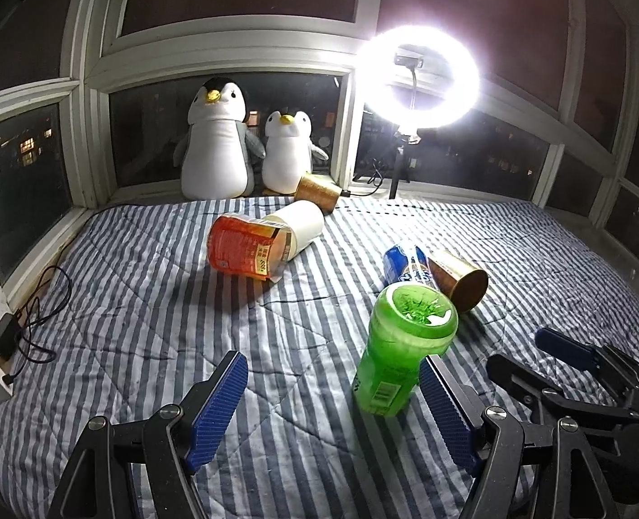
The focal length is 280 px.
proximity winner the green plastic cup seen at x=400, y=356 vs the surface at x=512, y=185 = the green plastic cup seen at x=400, y=356
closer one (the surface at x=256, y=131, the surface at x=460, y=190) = the surface at x=256, y=131
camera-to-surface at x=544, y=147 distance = 81cm
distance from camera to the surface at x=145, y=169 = 66cm
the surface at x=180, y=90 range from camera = 56cm
